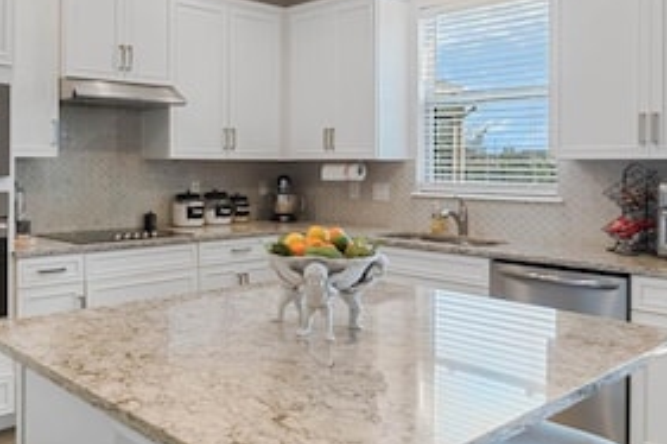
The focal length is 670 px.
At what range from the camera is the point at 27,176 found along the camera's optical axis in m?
3.68

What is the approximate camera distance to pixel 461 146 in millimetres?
4504

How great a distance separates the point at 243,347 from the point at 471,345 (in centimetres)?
56

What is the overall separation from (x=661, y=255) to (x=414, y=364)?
228 cm

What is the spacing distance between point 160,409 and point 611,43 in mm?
3073

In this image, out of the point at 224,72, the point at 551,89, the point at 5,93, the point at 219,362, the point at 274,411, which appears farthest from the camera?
the point at 224,72

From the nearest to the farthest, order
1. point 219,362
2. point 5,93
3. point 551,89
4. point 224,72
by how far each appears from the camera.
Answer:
1. point 219,362
2. point 5,93
3. point 551,89
4. point 224,72

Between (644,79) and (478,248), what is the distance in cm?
112

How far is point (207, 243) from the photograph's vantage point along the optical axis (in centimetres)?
402

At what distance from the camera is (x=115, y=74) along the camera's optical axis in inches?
147

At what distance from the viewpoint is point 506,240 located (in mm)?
4211

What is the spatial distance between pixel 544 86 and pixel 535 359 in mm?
2809

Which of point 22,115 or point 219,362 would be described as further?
point 22,115

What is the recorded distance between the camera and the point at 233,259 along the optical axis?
419cm

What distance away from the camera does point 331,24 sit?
15.0 feet

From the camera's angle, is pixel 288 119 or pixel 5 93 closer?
pixel 5 93

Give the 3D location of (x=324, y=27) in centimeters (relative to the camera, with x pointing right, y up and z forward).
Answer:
(-9, 135, 462)

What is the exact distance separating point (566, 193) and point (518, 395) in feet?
9.28

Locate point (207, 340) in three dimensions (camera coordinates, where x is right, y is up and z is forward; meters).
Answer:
(-0.32, -0.29, 1.66)

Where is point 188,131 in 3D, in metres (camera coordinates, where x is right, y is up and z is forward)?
(-0.96, 0.59, 4.27)

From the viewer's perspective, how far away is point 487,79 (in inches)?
171

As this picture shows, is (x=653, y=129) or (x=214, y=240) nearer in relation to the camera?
(x=653, y=129)

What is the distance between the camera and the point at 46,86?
343 cm
